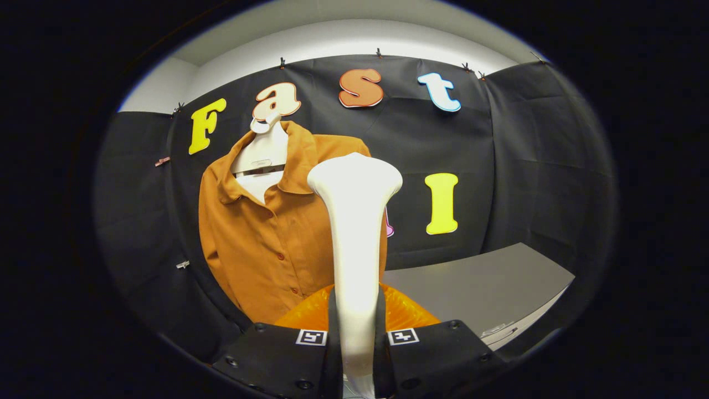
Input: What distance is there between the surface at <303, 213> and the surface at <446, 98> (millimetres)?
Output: ~839 millimetres
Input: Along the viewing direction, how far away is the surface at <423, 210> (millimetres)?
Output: ~754 millimetres
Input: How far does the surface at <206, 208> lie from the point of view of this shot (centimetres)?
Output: ~29.7 centimetres
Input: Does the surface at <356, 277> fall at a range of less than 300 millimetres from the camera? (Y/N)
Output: Y
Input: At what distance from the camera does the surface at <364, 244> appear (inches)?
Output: ~4.6 inches
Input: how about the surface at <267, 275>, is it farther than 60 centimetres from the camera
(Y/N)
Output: N
